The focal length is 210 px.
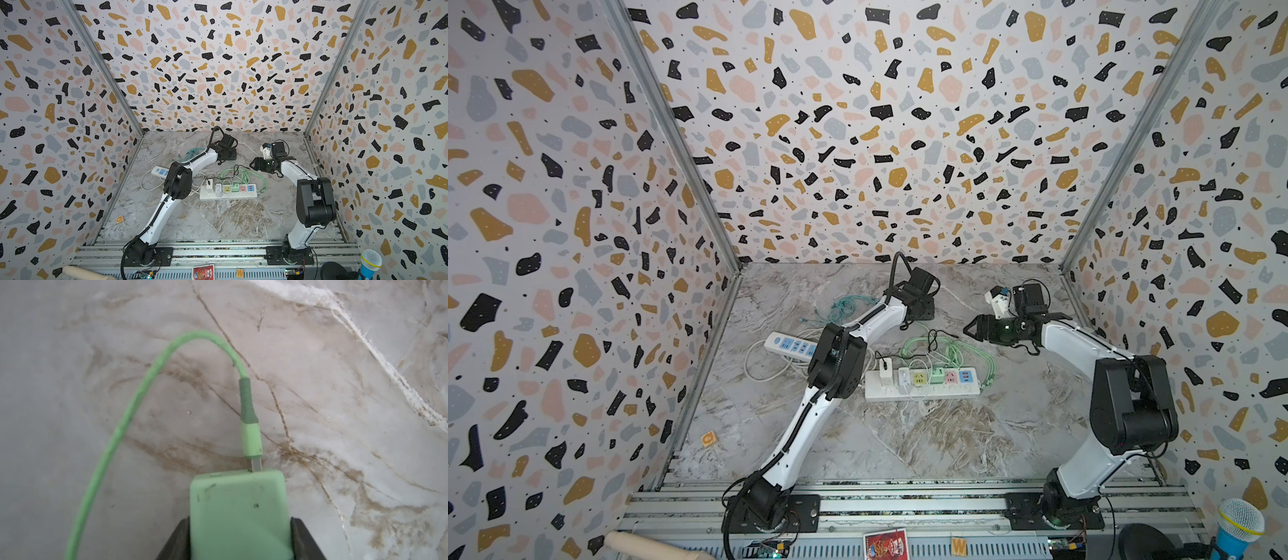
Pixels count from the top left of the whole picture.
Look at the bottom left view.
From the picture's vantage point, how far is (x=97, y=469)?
96 mm

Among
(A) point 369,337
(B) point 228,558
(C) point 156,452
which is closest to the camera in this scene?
(B) point 228,558

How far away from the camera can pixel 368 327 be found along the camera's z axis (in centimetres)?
12.5

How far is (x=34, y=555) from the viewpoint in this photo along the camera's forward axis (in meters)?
0.09

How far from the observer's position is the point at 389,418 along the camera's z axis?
12.2 cm

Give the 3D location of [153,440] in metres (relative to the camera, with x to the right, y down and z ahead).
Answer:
(-0.032, 0.009, 0.100)

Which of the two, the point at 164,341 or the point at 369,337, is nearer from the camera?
the point at 164,341

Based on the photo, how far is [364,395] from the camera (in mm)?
120

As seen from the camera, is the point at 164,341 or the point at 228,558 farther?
the point at 164,341

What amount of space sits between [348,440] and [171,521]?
0.340 ft

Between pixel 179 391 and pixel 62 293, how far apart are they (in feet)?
0.22

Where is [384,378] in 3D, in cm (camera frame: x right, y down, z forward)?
(10.5, -2.6, 12.4)

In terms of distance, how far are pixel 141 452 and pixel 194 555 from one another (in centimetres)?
4.7

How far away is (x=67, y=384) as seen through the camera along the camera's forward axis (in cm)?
9.7

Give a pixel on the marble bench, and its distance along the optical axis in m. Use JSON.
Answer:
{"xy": [400, 413], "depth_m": 0.124}

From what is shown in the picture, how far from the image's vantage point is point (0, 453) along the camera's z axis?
0.300ft

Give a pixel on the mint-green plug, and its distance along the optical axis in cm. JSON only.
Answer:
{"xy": [239, 518], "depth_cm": 8.0}

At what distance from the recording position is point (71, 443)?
0.10 metres

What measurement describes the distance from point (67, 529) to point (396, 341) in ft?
0.68
